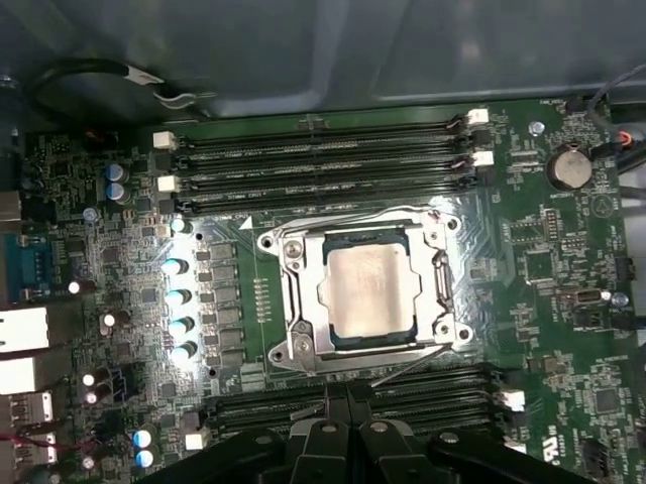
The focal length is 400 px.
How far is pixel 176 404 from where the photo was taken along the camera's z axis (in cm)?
19.0

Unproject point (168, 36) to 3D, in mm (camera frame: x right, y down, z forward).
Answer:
(-52, -71, 135)

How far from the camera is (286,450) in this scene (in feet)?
0.354

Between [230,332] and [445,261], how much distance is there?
109 mm

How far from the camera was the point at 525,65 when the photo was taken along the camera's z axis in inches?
6.93

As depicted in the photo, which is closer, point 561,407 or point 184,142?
point 184,142

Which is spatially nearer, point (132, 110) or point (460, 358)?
point (132, 110)

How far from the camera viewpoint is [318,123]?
0.657 ft

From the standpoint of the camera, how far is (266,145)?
19.6 cm

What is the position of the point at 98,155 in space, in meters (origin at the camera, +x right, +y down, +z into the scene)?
(-0.108, -0.044, 0.192)

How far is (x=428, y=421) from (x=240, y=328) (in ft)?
0.338

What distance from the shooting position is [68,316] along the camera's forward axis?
0.176 m

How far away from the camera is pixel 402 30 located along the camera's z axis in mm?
139

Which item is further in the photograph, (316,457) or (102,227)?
(102,227)

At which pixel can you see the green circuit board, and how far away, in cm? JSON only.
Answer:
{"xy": [565, 301], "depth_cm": 20.8}

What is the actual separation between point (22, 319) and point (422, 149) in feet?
0.633

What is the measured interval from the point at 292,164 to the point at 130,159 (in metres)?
0.078

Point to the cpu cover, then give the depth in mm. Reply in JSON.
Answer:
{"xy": [441, 284], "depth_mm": 197}

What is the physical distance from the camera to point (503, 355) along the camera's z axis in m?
0.204
